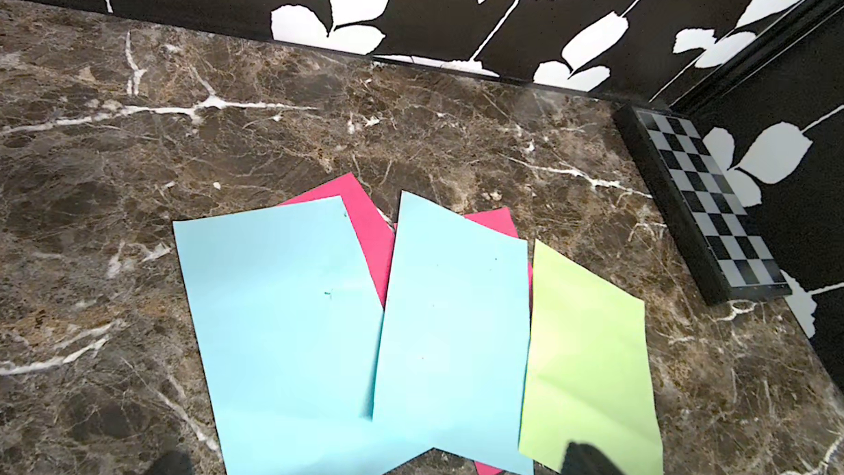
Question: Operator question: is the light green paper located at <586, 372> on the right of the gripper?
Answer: yes

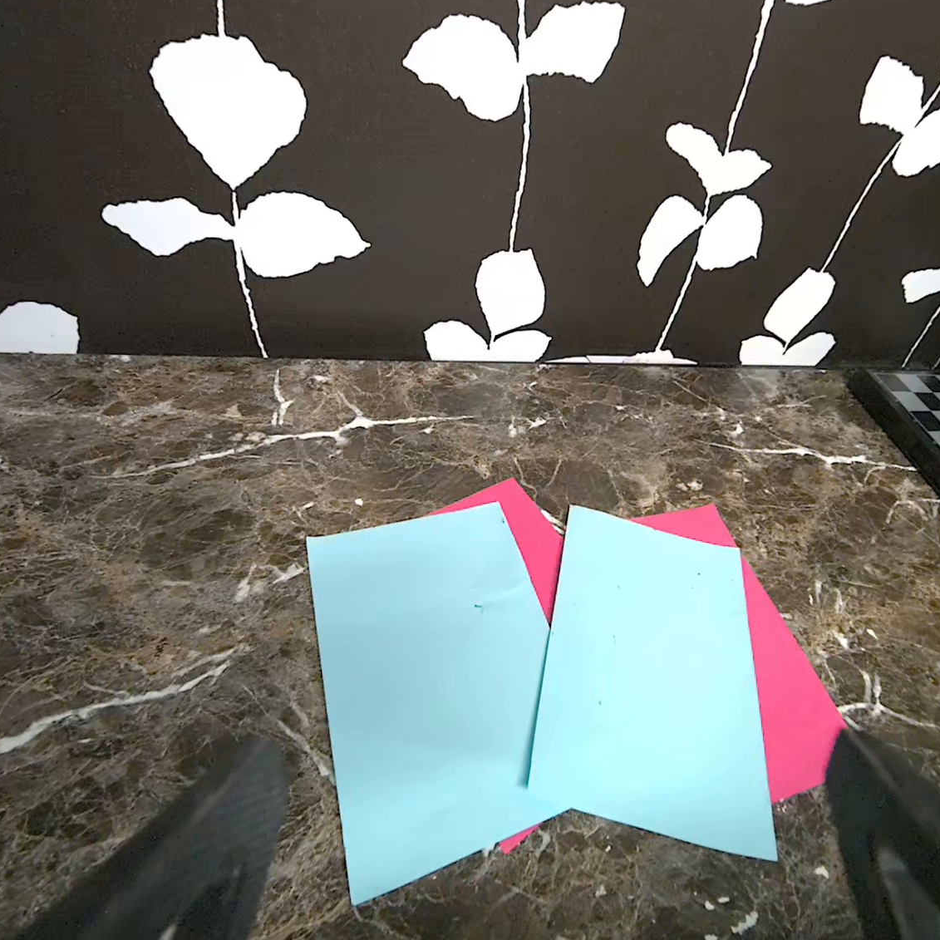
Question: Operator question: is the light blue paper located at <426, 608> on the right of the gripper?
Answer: no

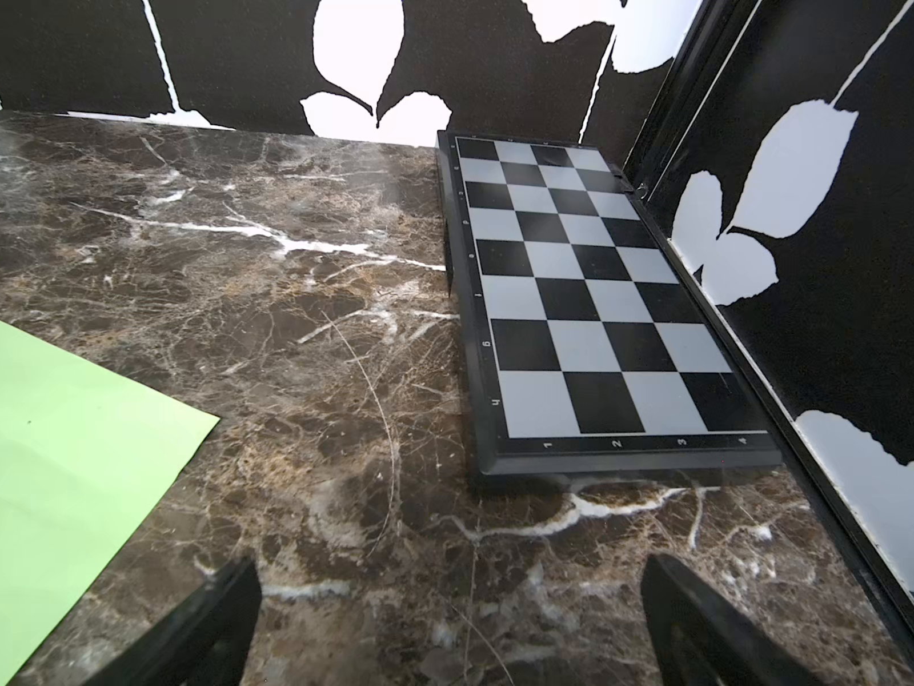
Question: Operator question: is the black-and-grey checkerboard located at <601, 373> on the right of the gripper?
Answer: yes

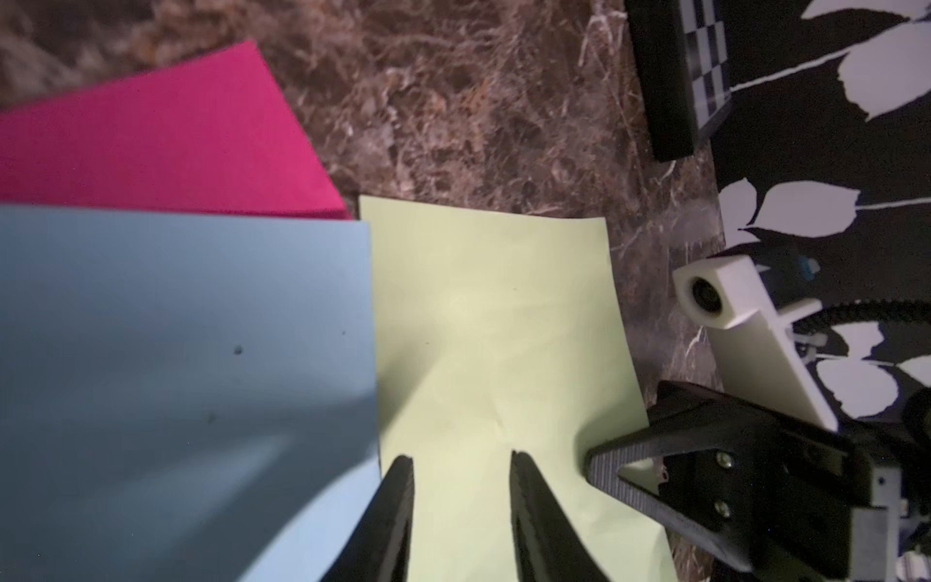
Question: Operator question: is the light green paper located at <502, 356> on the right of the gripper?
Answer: yes

